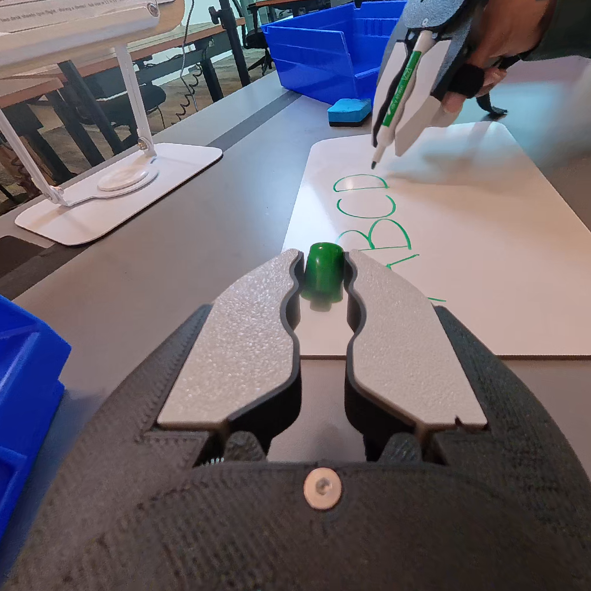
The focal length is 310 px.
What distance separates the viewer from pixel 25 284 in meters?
0.31

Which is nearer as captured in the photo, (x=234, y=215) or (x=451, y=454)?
(x=451, y=454)

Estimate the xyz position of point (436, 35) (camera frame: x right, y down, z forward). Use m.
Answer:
(0.118, -0.217, 0.235)

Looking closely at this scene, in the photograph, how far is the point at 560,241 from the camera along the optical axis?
8.02 inches

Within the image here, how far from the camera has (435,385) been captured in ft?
0.23

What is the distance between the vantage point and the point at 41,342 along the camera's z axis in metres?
0.18

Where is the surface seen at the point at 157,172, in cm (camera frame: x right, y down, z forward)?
(-17.6, -16.2, 41.6)

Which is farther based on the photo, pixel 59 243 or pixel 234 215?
pixel 59 243

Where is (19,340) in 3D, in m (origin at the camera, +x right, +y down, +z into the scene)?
(-0.142, 0.022, 0.181)

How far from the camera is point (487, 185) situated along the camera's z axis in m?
0.26

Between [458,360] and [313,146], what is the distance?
383 millimetres

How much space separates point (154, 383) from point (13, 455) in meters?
0.13

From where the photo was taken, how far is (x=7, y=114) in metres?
1.25

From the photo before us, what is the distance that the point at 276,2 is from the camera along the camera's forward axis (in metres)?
2.67

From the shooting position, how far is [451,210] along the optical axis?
0.25 m

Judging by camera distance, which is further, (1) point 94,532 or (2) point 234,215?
(2) point 234,215

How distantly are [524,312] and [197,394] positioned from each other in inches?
7.45

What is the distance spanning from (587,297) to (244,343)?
0.21m

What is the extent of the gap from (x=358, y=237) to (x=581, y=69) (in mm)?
490

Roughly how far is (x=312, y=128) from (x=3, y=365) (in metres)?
0.42

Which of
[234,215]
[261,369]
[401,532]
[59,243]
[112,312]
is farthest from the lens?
[59,243]

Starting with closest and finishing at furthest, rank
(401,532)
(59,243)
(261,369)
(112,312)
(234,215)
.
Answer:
(401,532) → (261,369) → (112,312) → (234,215) → (59,243)

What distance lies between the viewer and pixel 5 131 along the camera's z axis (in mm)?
317
